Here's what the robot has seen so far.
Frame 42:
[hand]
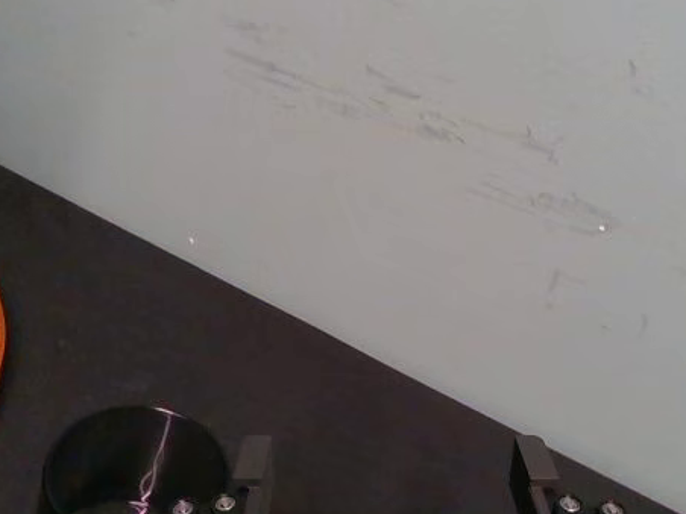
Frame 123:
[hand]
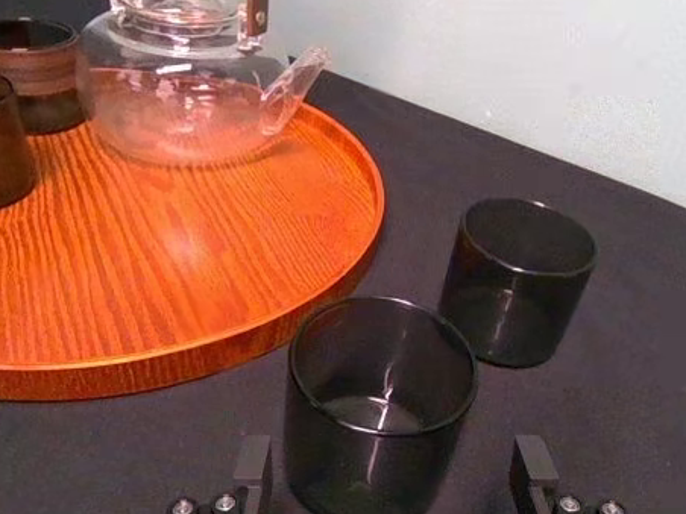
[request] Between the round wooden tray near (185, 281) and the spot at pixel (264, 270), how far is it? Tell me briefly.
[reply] About 4.1 cm.
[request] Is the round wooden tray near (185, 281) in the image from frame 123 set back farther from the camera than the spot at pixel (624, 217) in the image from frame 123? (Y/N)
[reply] N
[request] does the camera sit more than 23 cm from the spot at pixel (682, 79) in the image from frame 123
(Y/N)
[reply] Y
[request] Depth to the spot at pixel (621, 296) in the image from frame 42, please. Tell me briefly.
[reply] That's 37.8 cm.
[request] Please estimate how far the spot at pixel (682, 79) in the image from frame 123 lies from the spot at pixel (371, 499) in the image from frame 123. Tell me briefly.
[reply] Somewhere around 38.6 cm.
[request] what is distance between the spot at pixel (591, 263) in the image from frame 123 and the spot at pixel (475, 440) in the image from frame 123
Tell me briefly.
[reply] Around 9.2 cm.
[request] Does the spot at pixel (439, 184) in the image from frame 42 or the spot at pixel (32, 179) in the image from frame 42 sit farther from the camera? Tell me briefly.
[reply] The spot at pixel (32, 179) in the image from frame 42, it's more distant.
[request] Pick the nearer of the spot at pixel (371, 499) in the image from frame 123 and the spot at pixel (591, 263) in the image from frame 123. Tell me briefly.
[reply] The spot at pixel (371, 499) in the image from frame 123.
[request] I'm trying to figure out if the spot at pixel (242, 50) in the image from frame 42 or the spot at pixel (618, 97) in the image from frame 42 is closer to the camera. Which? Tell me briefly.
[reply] The spot at pixel (618, 97) in the image from frame 42, I think.
